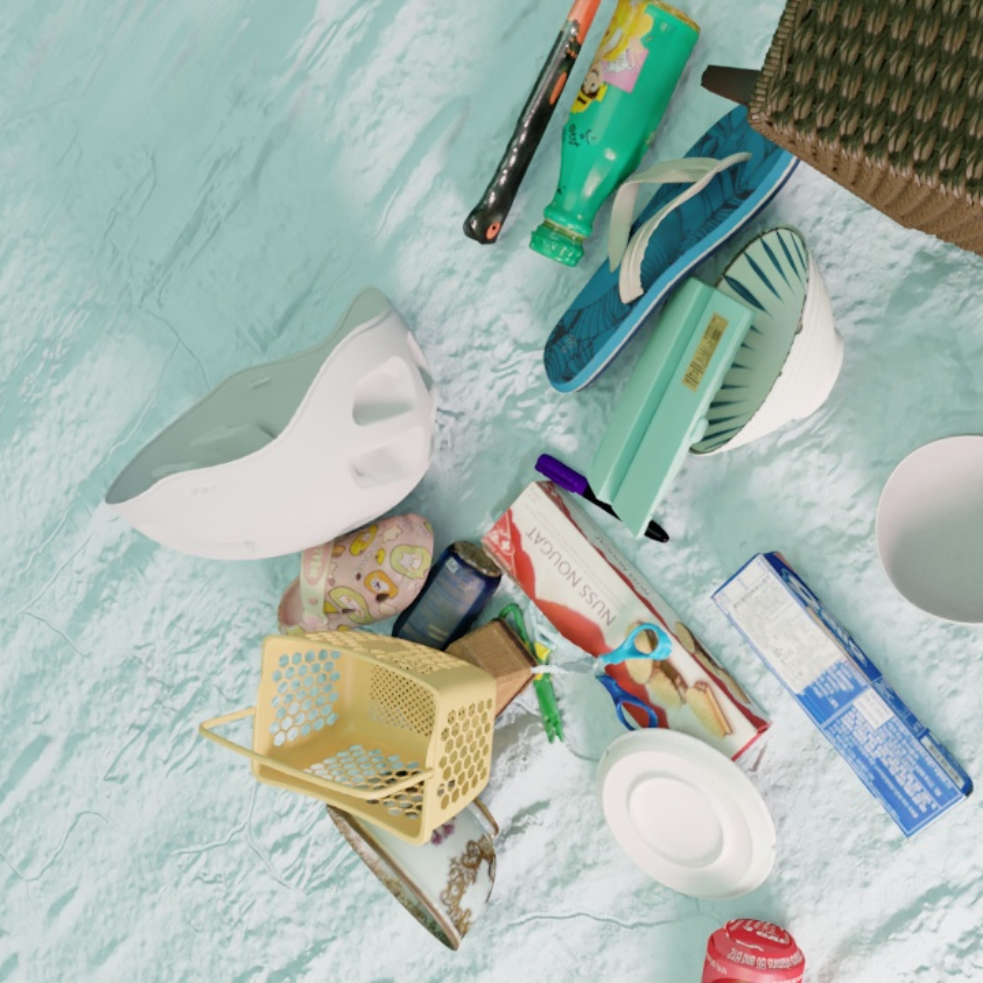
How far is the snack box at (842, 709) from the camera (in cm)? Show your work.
Edge pixels: (740, 568), (942, 813)
Physical size: about 23.4 cm
Size in pixels = sqrt((942 - 740)^2 + (813 - 568)^2) = 318 px
Focal length: about 1250 px
Distance = focal length * physical size / size in pixels = 1250 * 23.4 / 318 = 92.0 cm
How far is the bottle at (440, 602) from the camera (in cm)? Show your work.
Edge pixels: (481, 545), (414, 642)
Physical size: about 10.1 cm
Size in pixels = sqrt((481 - 414)^2 + (642 - 545)^2) = 118 px
Distance = focal length * physical size / size in pixels = 1250 * 10.1 / 118 = 107.0 cm
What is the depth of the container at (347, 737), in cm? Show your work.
Edge pixels: (258, 681), (489, 775)
Physical size: about 19.2 cm
Size in pixels = sqrt((489 - 258)^2 + (775 - 681)^2) = 249 px
Distance = focal length * physical size / size in pixels = 1250 * 19.2 / 249 = 96.4 cm
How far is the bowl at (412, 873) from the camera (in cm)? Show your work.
Edge pixels: (337, 828), (498, 828)
Physical size: about 13.4 cm
Size in pixels = 498 - 337 = 161 px
Distance = focal length * physical size / size in pixels = 1250 * 13.4 / 161 = 104.0 cm
